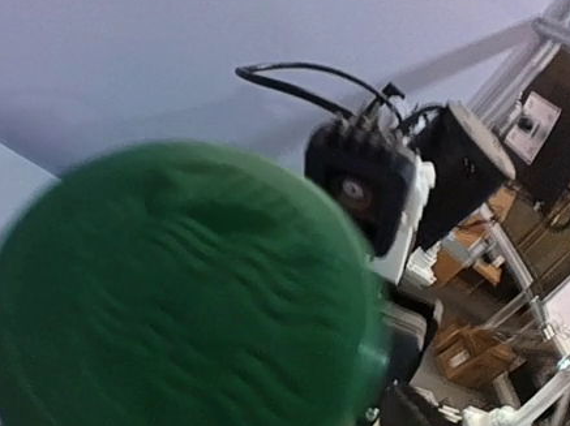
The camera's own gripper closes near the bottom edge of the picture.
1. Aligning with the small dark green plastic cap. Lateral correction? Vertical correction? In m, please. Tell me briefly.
Go 0.001 metres left and 0.048 metres up.
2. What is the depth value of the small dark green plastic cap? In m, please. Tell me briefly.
It's roughly 0.048 metres from the lens.
